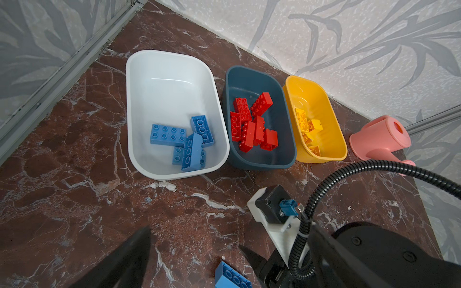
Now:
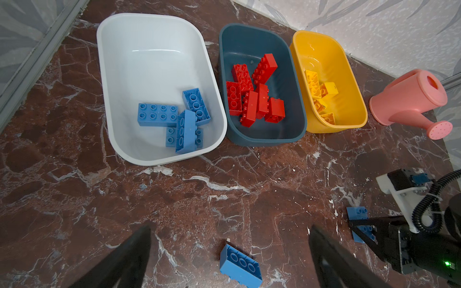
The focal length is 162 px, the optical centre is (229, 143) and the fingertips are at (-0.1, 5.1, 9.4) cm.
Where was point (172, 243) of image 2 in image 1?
[170, 257]
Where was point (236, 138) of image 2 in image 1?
[235, 161]
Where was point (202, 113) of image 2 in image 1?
[207, 137]
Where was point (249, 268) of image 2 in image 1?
[242, 286]
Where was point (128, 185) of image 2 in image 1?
[134, 198]
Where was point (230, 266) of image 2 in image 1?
[224, 281]
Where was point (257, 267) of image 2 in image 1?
[250, 286]
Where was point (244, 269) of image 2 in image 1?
[237, 286]
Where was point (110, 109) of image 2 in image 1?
[131, 125]
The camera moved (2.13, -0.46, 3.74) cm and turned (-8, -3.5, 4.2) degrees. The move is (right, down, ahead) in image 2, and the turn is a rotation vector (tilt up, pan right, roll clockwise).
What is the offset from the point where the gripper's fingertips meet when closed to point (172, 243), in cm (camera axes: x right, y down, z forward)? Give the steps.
Same point in image 1: (170, 257)
Lens distortion: small
Corrected for the turn = (170, 257) rotated by (8, 3.5, -4.2) degrees = (192, 228)
Shift in x = 192 - 172 = 20 px
Pixels from centre = 192 - 229 = -37 px
Depth = (focal length · move right - pixels from centre · move ahead) / shift = (162 · 2.13 - (-37) · 3.74) / 20 = (345.06 - (-138.38)) / 20 = 483.44 / 20 = 24.2 cm
Right of the camera ≈ -8.6 cm
Down from the camera ≈ 14.1 cm
From the fingertips = (right, down, depth) - fingertips = (-8.6, 14.1, 24.2) - (-0.1, 5.1, 9.4) = (-8.5, 9.0, 14.8) cm
If I closed now, would that point be between the fingertips? no
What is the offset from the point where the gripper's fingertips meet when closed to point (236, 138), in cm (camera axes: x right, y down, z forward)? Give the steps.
Same point in image 1: (235, 161)
Lens distortion: small
Corrected for the turn = (235, 161) rotated by (8, 3.5, -4.2) degrees = (245, 137)
Shift in x = 245 - 236 = 9 px, too small to triangulate
Depth ≈ 28.3 cm
Right of the camera = (x - centre x) · depth / focal length = (236 - 229) · 28.3 / 162 = 1.2 cm
Down from the camera = (y - centre y) · depth / focal length = (138 - 143) · 28.3 / 162 = -0.9 cm
From the fingertips = (right, down, depth) - fingertips = (1.2, -0.9, 28.3) - (-0.1, 5.1, 9.4) = (1.3, -6.0, 18.9) cm
If I closed now, would that point be between the fingertips? no
